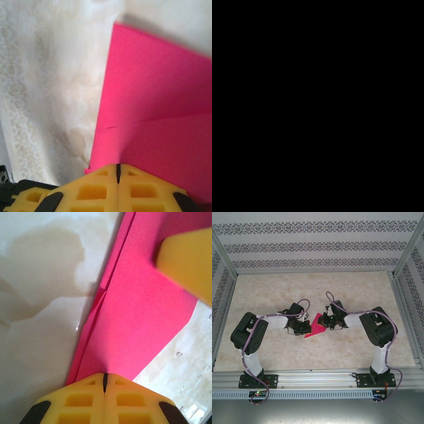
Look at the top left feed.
From the end effector fingertips to the paper located at [176, 110] it is 51 millimeters.
